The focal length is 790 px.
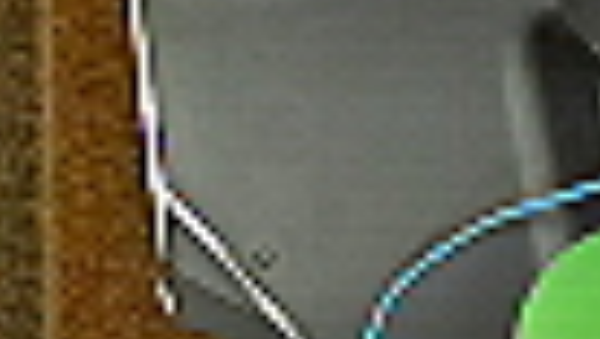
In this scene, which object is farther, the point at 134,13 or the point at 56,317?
the point at 56,317

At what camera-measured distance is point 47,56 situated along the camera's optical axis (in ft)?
2.285

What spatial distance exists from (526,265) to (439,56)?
11.4 cm

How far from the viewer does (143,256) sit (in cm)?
70.3

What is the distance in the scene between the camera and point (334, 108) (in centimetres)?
40.0

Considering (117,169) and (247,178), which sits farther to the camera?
(117,169)

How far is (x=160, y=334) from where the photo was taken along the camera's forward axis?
704 mm

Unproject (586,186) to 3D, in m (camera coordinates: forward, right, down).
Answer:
(0.365, 0.138, 0.009)

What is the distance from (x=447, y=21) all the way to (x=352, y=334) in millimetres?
164

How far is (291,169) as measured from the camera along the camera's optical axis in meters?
0.398

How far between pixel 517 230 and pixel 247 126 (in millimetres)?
145

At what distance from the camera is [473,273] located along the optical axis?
1.267 feet

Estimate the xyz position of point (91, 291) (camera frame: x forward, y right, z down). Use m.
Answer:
(0.702, -0.172, 0.102)

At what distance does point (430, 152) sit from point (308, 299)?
95mm

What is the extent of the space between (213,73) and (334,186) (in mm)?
84

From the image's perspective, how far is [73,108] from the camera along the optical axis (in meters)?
0.698

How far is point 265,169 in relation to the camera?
400 millimetres

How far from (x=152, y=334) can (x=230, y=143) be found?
35.0cm

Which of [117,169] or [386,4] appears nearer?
[386,4]

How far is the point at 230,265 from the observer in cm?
39.7

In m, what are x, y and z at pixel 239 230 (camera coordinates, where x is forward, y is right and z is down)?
(0.397, -0.028, 0.030)
